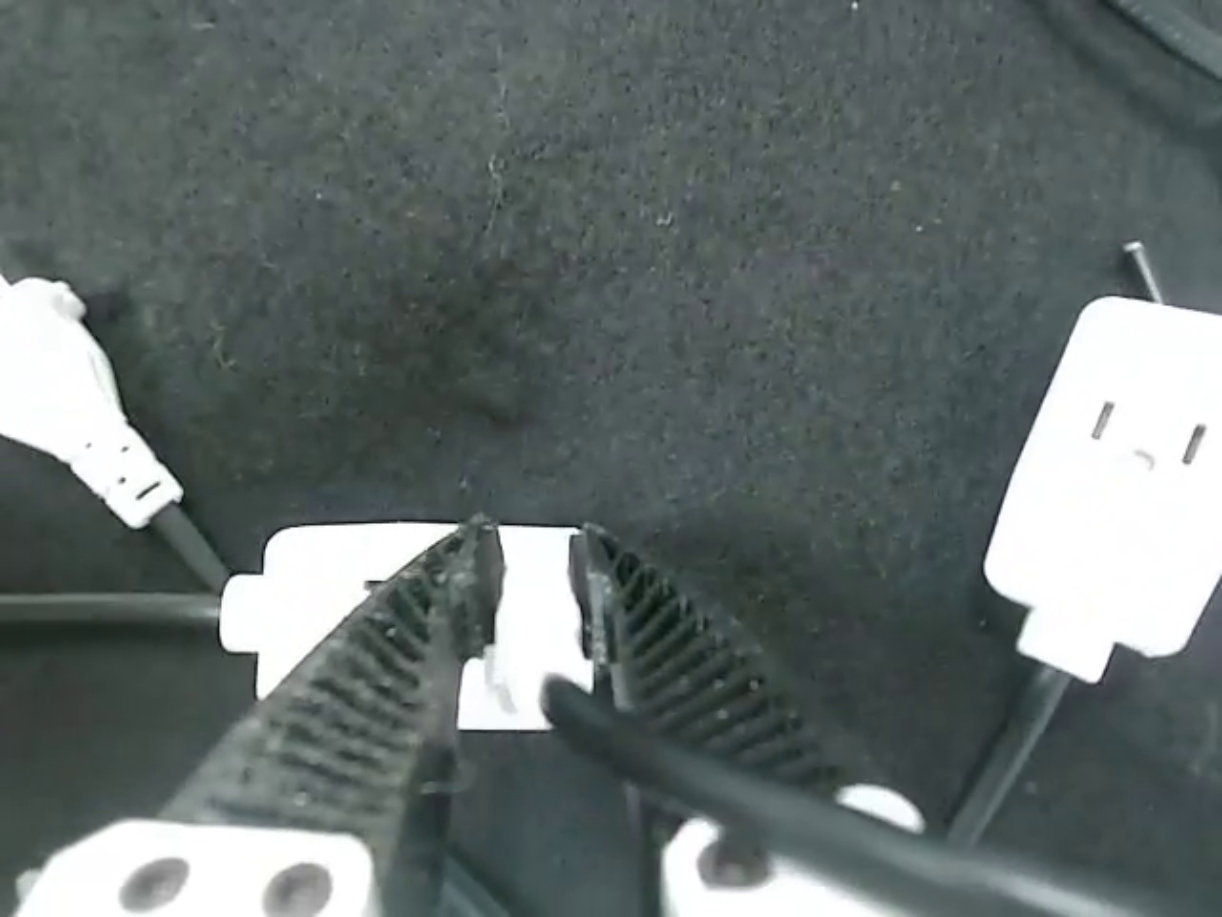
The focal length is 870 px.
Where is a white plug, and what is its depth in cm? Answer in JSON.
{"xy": [1104, 543], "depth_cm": 12.5}
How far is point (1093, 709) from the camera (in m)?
0.144
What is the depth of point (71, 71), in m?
0.139
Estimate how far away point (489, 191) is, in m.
0.141
